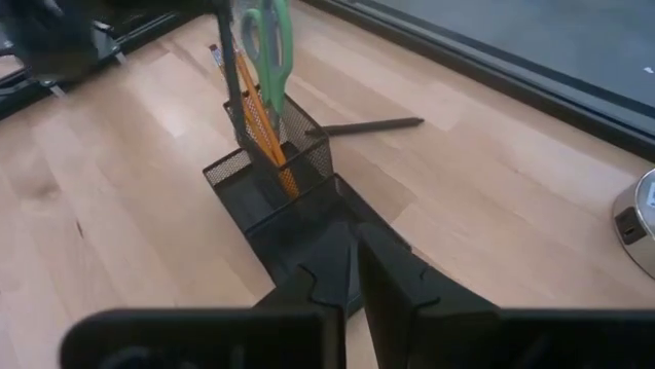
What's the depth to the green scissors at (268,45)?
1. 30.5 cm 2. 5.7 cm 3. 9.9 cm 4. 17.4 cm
1
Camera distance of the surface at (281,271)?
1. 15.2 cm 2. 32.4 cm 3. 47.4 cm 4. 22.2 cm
2
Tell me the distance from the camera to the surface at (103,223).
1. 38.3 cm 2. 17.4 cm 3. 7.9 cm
1
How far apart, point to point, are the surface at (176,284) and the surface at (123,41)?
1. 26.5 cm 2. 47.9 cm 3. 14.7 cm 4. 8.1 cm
2
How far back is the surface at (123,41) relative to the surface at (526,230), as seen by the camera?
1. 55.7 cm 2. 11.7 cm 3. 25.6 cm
3
